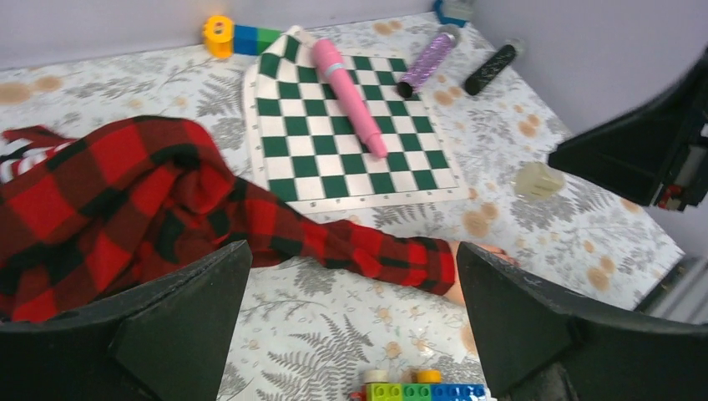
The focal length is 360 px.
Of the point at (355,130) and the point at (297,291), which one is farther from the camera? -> the point at (355,130)
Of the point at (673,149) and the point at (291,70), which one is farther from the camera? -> the point at (291,70)
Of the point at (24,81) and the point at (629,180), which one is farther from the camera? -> the point at (24,81)
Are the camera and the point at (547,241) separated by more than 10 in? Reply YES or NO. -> YES
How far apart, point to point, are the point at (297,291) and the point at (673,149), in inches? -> 14.5 in
